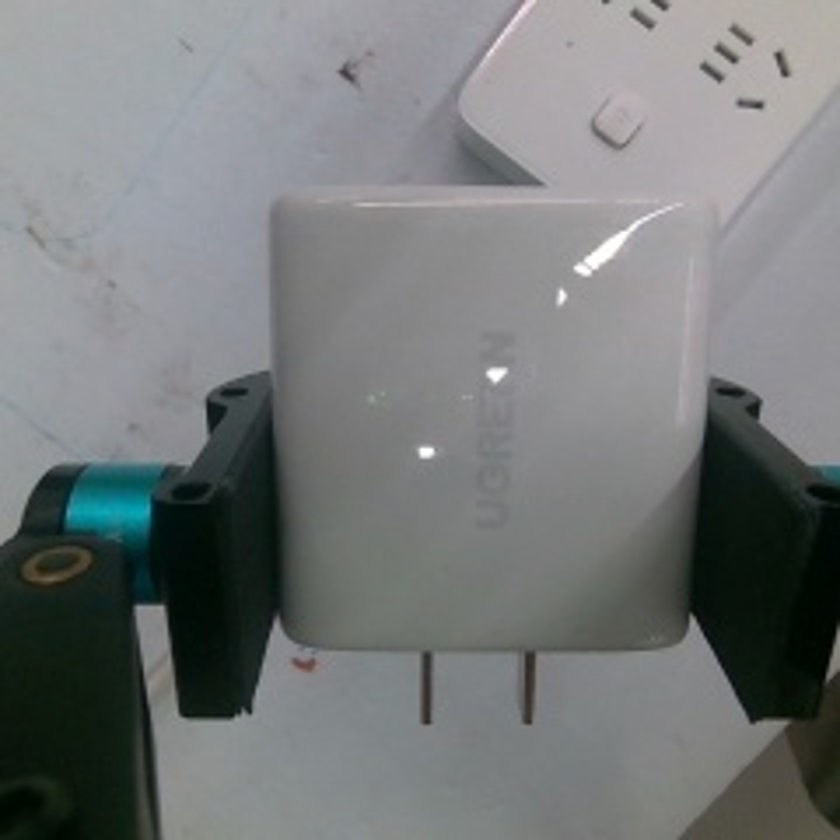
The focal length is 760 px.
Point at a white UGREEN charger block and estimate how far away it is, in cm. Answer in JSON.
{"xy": [491, 309], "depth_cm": 8.7}
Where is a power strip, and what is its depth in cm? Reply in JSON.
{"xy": [656, 96], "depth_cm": 21.8}
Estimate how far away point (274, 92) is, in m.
0.259
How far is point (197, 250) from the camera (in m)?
0.267
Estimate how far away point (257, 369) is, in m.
0.269
